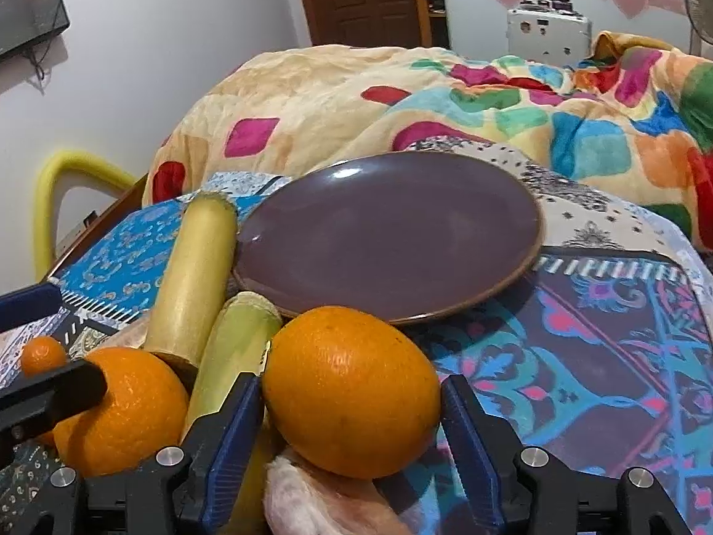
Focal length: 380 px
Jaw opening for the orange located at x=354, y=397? Something like 5.4 centimeters.
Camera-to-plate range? I'd say 23.8 centimeters.
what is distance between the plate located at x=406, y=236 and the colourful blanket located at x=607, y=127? roughly 41.7 centimeters
